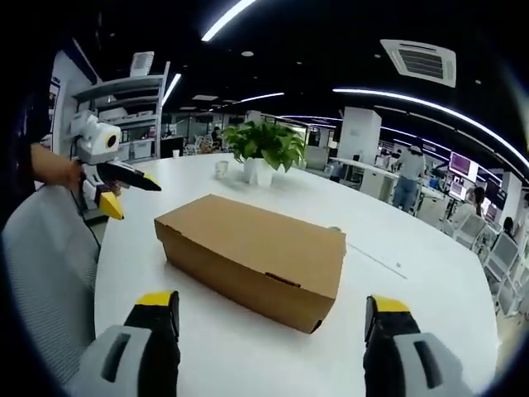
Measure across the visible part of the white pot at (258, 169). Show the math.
Physical span ≈ 13.5 cm
Edge pixels: (244, 171), (273, 173)
Span in the image = √((273 - 244)² + (173 - 171)²) = 29 px
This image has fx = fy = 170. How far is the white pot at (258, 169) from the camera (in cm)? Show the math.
Depth = focal length × physical span / span in the image = 170 × 13.5 / 29 = 79.1 cm
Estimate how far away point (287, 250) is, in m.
0.226
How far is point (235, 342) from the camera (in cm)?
17.5
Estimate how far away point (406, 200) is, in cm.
205.6
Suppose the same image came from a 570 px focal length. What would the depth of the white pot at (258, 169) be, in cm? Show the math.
Depth = focal length × physical span / span in the image = 570 × 13.5 / 29 = 265.3 cm
